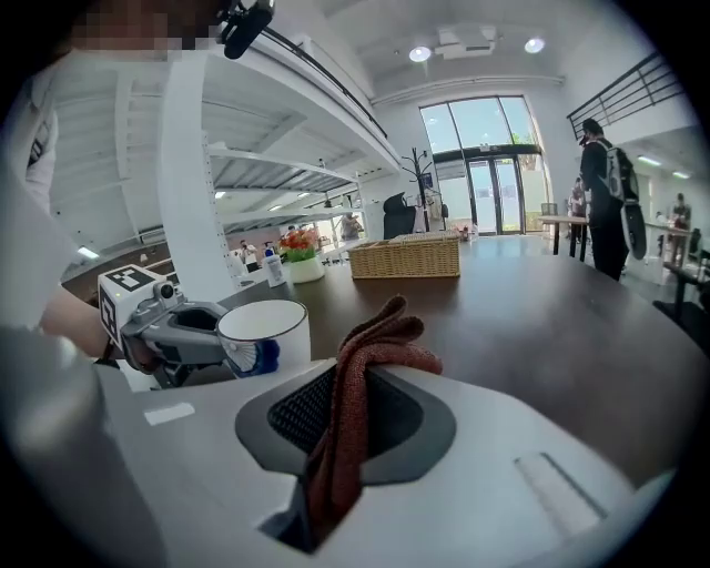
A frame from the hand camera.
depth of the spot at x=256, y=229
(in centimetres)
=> about 145.2 centimetres
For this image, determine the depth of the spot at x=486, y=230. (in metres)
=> about 4.236 metres
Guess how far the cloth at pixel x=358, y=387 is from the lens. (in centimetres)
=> about 8.5 centimetres
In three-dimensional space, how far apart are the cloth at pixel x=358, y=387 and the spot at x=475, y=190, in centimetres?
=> about 598.5 centimetres
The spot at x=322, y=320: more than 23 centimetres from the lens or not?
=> yes
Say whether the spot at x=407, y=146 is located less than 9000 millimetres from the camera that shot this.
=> yes
